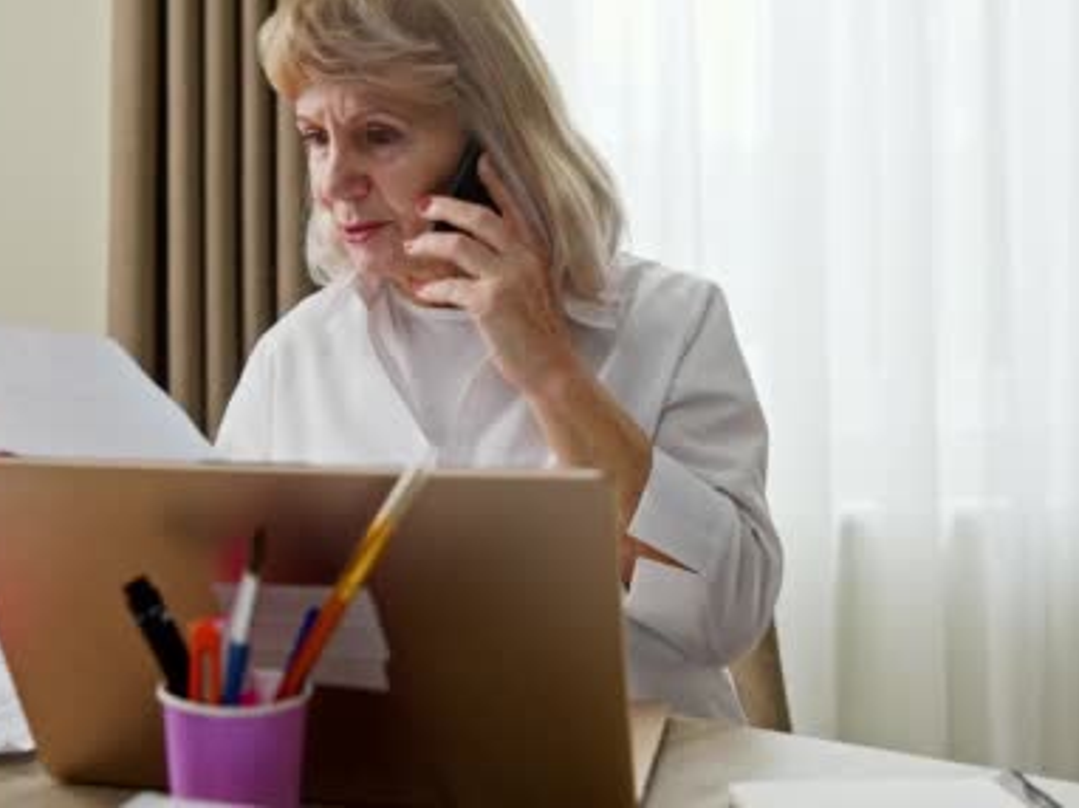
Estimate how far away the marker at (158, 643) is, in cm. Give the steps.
Opposite edges: (134, 577), (190, 694)
Real size across the line of sight ~ 5.7 cm
Apparent size = sqrt((190 - 134)**2 + (694 - 577)**2) = 130 px
Focal length ~ 1490 px
Distance from the camera = focal length * real size / apparent size = 1490 * 5.7 / 130 = 65.3 cm
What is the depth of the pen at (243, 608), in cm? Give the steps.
Opposite edges: (251, 535), (230, 706)
Real size across the line of sight ~ 7.4 cm
Apparent size = sqrt((251 - 230)**2 + (706 - 535)**2) = 172 px
Distance from the camera = focal length * real size / apparent size = 1490 * 7.4 / 172 = 64.1 cm
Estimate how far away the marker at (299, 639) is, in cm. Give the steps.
Opposite edges: (316, 605), (284, 672)
Real size across the line of sight ~ 3.3 cm
Apparent size = sqrt((316 - 284)**2 + (672 - 605)**2) = 74 px
Distance from the camera = focal length * real size / apparent size = 1490 * 3.3 / 74 = 66.4 cm
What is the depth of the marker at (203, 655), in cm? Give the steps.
Opposite edges: (205, 617), (209, 704)
Real size across the line of sight ~ 3.7 cm
Apparent size = sqrt((209 - 205)**2 + (704 - 617)**2) = 87 px
Distance from the camera = focal length * real size / apparent size = 1490 * 3.7 / 87 = 63.4 cm
